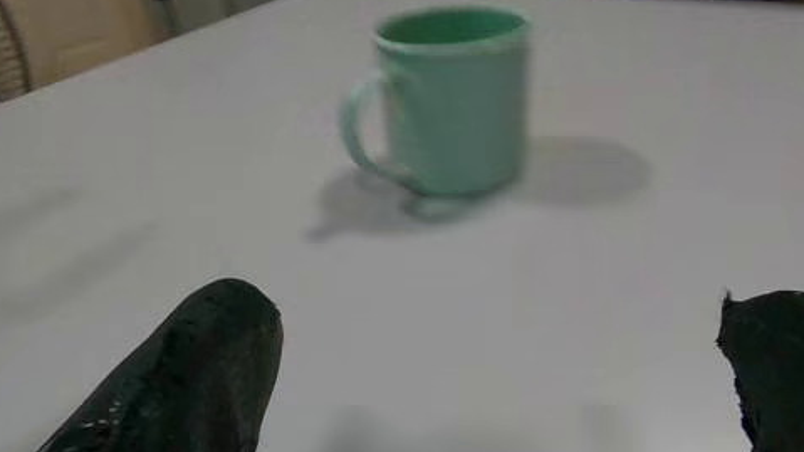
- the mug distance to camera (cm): 31
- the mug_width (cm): 9
